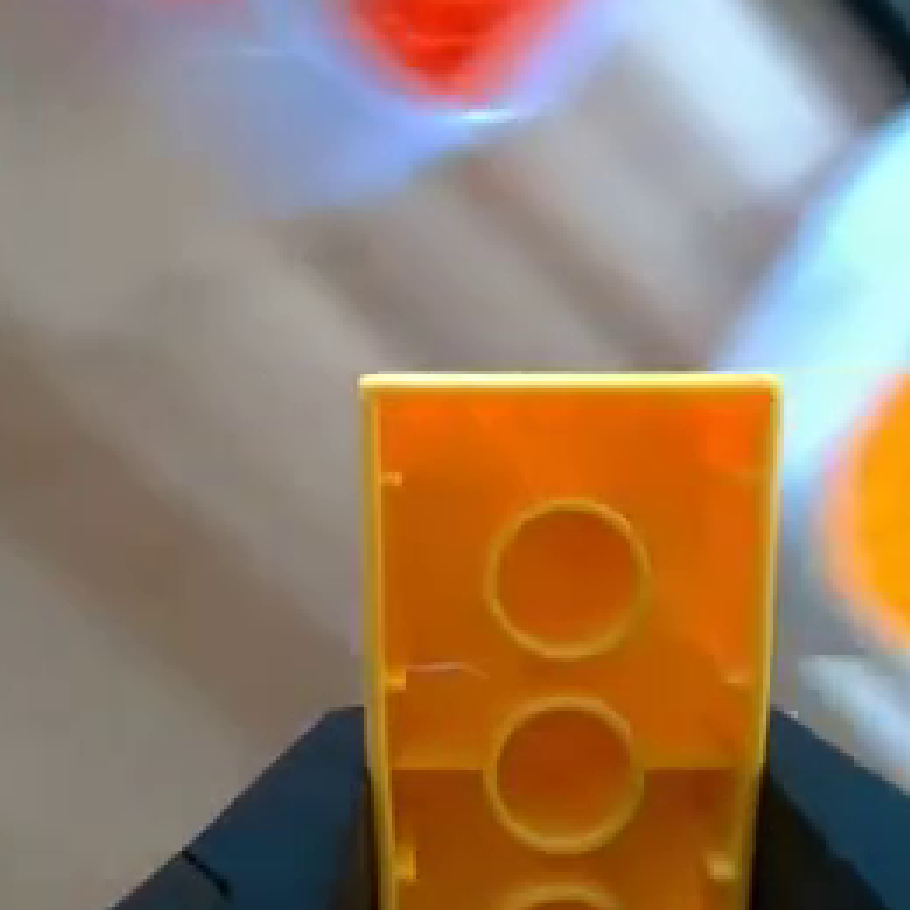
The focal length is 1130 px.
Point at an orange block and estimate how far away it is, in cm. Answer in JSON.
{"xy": [572, 498], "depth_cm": 8.6}
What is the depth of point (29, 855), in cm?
22.5
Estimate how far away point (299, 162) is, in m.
0.260
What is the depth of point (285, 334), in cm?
25.6
